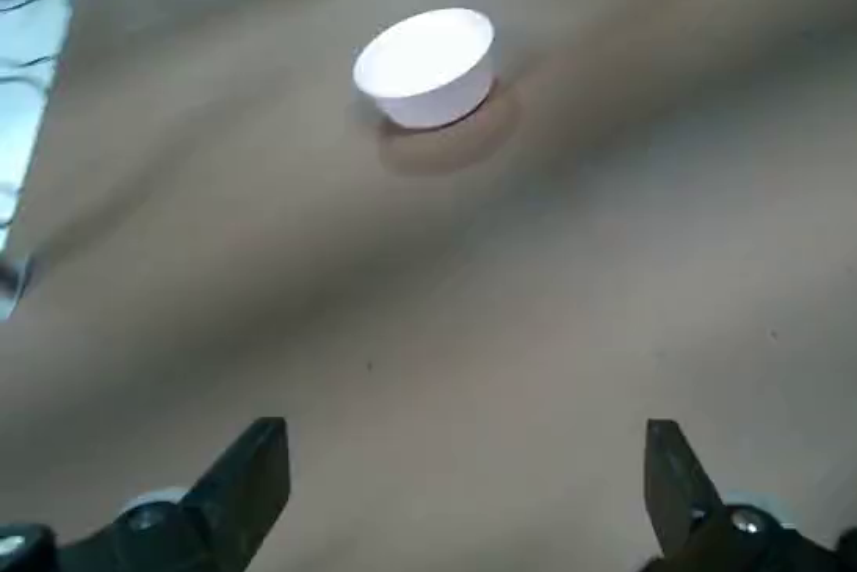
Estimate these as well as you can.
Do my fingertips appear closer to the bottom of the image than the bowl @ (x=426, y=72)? Yes.
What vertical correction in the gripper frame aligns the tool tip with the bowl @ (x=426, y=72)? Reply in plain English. The up/down move of the end effector in its own frame that lines it up with the bowl @ (x=426, y=72) is 13.7 cm up.
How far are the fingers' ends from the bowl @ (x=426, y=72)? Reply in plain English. The bowl is located 40.0 cm from the end effector's fingertips.
